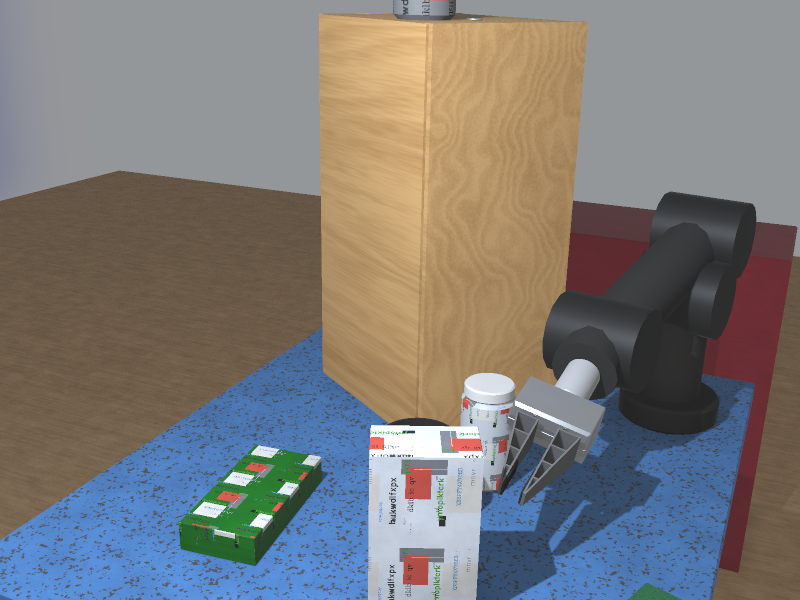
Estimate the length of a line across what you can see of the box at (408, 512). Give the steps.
Actual span ≈ 10.1 cm
Endpoints: (369, 512), (480, 513)
Apparent span = √((480 - 369)² + (513 - 512)²) = 111 px
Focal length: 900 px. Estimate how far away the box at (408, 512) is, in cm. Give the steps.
Depth = focal length · actual span / apparent span = 900 · 10.1 / 111 = 81.9 cm
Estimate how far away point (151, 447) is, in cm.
115.4
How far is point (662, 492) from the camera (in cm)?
107.5
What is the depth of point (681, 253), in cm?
115.0
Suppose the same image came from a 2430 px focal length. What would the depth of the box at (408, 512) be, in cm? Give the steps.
Depth = focal length · actual span / apparent span = 2430 · 10.1 / 111 = 221.1 cm
